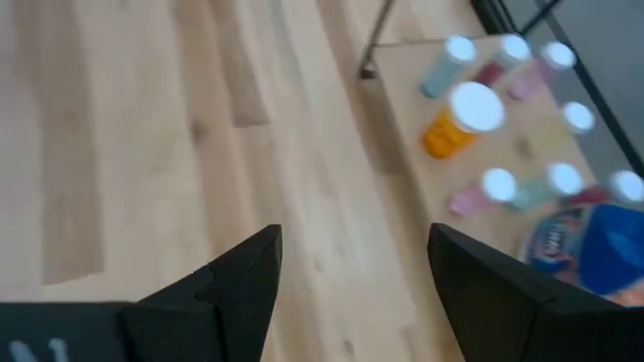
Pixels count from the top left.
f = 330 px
1. Which lateral direction in the image, right or left, should the pink bottle at (557, 59) be shifted to align with the gripper?
left
2. left or right: which way must the white cap at (475, 102) shift to be centred horizontally in the frame?
left
